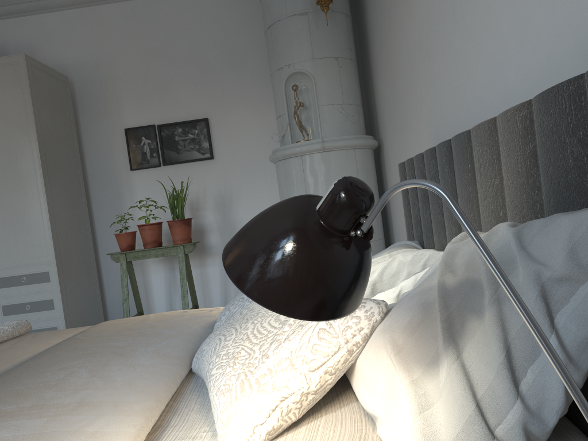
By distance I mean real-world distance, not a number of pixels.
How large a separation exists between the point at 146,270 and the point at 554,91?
12.4 feet

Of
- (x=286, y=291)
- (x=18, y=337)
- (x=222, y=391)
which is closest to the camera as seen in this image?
(x=286, y=291)

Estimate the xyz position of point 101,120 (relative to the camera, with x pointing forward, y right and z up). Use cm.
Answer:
(413, -156, 89)

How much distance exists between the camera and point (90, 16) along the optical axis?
4100mm

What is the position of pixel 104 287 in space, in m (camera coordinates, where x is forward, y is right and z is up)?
(4.19, -1.56, -0.47)

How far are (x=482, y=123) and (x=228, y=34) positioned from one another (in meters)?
3.38

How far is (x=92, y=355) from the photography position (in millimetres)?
1278

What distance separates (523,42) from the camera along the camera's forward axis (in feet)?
4.03

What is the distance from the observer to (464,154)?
1268 mm

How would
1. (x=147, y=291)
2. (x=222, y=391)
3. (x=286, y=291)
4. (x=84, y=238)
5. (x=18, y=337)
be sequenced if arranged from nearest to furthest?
(x=286, y=291), (x=222, y=391), (x=18, y=337), (x=84, y=238), (x=147, y=291)

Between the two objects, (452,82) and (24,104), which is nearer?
(452,82)

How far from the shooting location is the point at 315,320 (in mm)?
483

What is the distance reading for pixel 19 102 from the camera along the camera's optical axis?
3.40 meters

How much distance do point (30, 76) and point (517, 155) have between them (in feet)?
11.2

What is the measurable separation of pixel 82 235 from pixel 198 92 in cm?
145

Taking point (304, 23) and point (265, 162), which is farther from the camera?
point (265, 162)

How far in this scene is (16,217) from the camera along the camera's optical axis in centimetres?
344

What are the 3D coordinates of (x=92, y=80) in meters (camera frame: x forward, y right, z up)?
(4.12, -1.63, 1.21)

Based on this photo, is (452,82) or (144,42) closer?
(452,82)

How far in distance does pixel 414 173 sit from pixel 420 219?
0.57 feet

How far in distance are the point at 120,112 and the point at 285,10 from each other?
1625 millimetres

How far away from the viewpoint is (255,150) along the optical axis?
13.5 ft

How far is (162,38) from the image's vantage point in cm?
409
